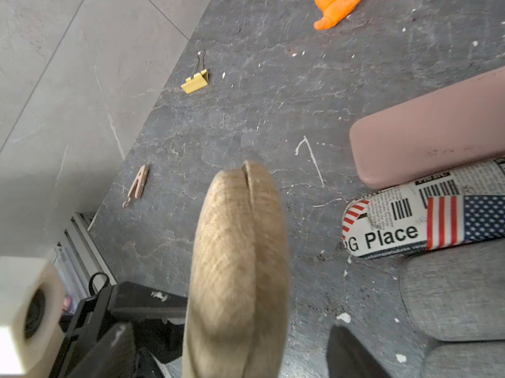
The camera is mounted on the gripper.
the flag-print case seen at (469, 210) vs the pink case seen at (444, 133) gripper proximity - the flag-print case
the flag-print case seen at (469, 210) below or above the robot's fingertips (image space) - above
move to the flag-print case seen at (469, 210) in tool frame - 180 mm to the right, then 41 mm down, then 130 mm forward
